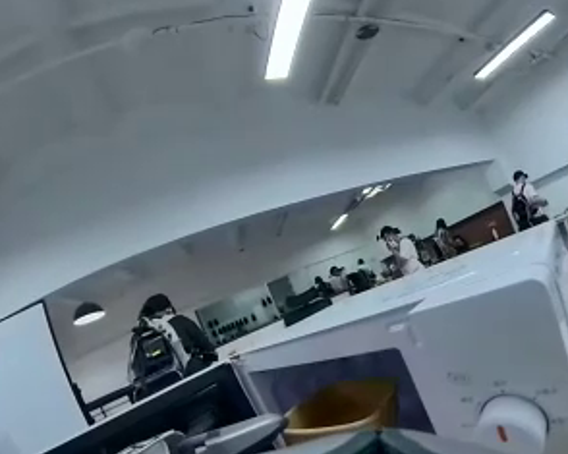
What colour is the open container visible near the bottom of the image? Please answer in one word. Yellow
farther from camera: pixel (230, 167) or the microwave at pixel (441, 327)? Pixel (230, 167)
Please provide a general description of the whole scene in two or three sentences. The tilted view shows a white microwave with a round dial in the foreground, with an orange-yellow container near its dark window. Behind it, several people, some wearing backpacks, are present in a large room. Long, bright lights are mounted on the pale ceiling.
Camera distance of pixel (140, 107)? Approx. 3.3 m
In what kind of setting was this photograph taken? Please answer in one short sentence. It was taken indoors, in a large, open room.
